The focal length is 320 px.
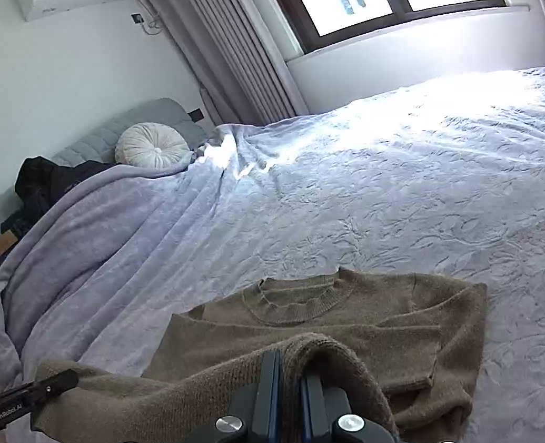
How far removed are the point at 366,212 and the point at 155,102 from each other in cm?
160.1

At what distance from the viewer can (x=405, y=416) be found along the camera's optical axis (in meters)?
0.203

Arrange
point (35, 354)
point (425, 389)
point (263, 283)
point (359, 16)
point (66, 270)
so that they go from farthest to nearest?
point (359, 16)
point (66, 270)
point (35, 354)
point (263, 283)
point (425, 389)

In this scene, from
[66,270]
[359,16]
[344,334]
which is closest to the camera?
[344,334]

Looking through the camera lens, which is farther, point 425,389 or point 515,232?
point 515,232

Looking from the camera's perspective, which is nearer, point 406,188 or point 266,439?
point 266,439

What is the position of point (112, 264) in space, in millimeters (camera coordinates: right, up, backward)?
(-439, -101, -808)

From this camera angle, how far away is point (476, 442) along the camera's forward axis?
15.9cm

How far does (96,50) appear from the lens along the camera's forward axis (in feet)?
4.874

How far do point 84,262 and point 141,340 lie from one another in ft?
1.352

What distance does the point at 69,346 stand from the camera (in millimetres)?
585

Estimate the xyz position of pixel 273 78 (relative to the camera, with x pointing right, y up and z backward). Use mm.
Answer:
(0, 882, -1851)

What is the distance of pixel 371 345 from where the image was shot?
29.1 cm

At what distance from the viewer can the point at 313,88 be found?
1.889 metres

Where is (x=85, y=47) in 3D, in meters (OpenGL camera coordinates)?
(-1.045, 1.042, -1.428)

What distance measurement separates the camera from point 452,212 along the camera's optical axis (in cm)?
42.2

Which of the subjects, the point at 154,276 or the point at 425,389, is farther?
the point at 154,276

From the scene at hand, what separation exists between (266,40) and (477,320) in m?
1.920

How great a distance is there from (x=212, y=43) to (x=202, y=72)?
243 mm

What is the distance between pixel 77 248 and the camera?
2.598 ft

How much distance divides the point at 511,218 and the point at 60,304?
37.45 inches

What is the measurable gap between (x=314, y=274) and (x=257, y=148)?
0.979 metres

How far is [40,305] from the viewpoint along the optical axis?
690mm
